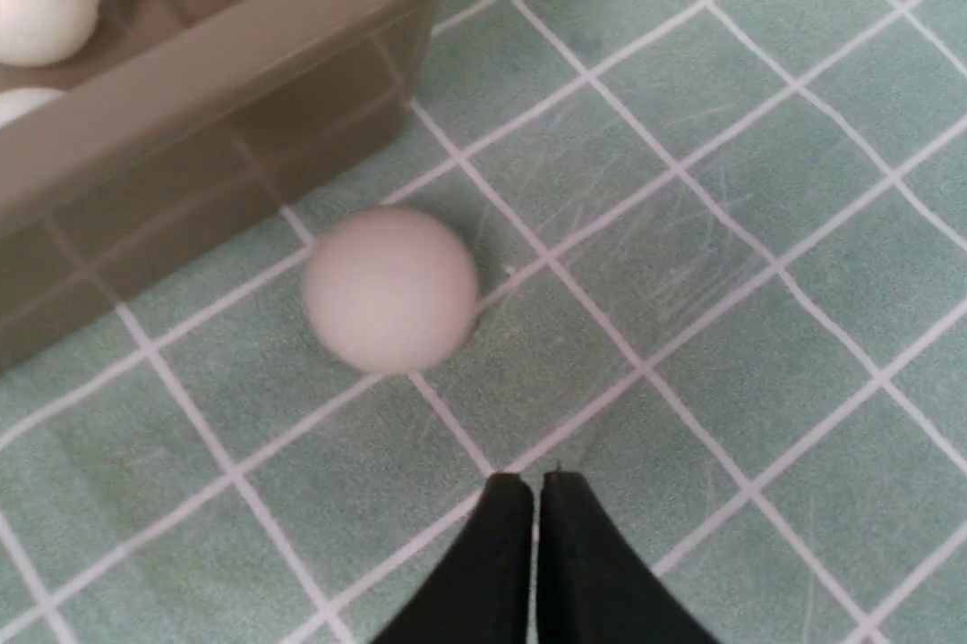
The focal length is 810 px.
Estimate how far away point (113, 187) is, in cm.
14.4
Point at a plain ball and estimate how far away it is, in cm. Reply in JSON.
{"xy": [392, 275], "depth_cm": 18.1}
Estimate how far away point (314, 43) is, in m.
0.12
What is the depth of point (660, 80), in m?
0.24
